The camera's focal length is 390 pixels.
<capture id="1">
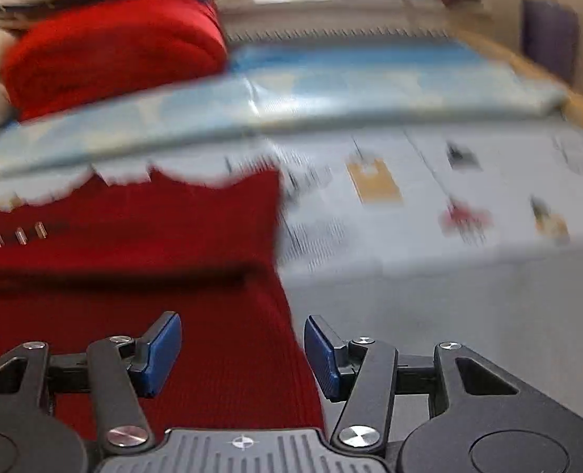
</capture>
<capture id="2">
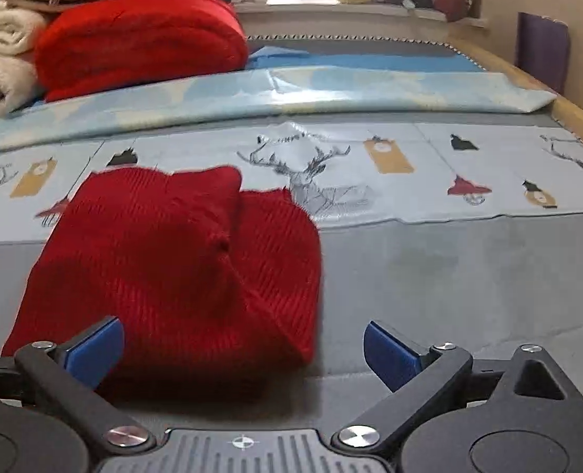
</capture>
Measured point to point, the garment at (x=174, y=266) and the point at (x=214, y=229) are five centimetres apart.
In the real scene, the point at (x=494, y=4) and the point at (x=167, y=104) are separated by one hundred thirty-three centimetres, point to point.
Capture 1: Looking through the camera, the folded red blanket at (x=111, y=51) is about seventy-six centimetres away.
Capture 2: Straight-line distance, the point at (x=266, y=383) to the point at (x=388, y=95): seventy centimetres.
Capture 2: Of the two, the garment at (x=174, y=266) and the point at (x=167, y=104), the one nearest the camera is the garment at (x=174, y=266).
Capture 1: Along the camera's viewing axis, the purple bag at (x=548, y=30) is ninety-five centimetres out.
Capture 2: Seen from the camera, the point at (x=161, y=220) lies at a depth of thirty-four centimetres.
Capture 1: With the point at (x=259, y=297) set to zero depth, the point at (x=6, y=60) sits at thirty-seven centimetres.
